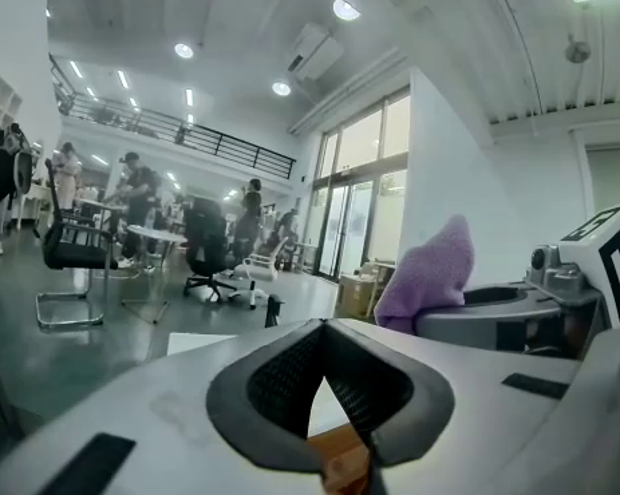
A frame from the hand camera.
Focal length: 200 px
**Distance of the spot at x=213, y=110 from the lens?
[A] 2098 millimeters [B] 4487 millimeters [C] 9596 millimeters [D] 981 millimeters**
[B]

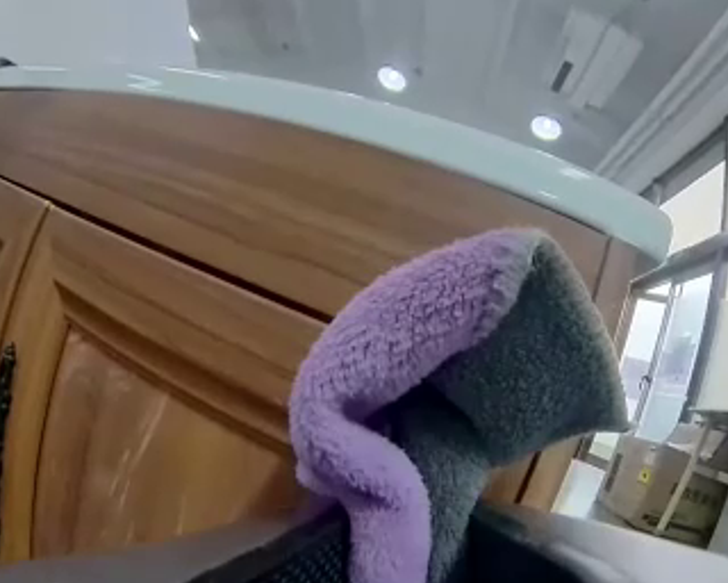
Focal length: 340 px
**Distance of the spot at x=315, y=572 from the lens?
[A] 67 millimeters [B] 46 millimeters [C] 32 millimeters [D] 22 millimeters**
[A]

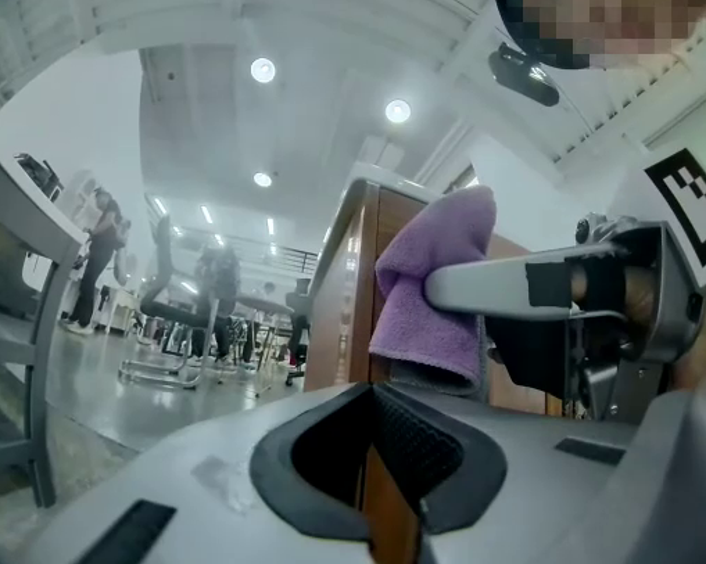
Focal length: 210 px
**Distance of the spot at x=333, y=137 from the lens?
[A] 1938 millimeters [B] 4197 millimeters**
[B]

